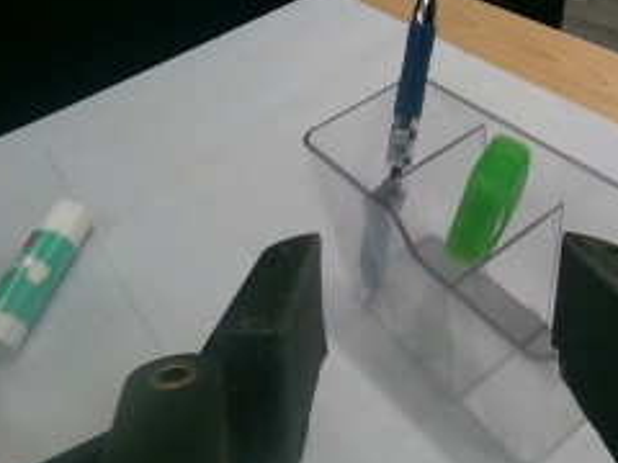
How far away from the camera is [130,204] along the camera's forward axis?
392 mm

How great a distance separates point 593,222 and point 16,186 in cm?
39.9

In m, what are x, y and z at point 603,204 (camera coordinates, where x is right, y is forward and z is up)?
(0.098, 0.174, 0.009)

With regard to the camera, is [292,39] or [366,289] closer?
[366,289]

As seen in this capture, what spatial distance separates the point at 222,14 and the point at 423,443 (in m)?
1.01

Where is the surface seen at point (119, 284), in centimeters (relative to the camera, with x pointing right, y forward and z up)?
(-10.7, 34.1, -3.1)

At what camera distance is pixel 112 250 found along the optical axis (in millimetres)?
363

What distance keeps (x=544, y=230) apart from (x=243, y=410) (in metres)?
0.15

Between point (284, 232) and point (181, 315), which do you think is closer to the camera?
point (181, 315)

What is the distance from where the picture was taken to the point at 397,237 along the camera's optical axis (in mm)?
188

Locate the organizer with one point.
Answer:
(603, 230)

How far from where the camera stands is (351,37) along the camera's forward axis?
48.4 cm

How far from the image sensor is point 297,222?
1.125 ft

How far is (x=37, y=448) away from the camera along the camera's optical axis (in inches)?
10.91

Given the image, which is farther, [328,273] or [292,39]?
[292,39]

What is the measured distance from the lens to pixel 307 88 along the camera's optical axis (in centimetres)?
44.4

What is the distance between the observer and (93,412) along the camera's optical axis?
0.28 metres
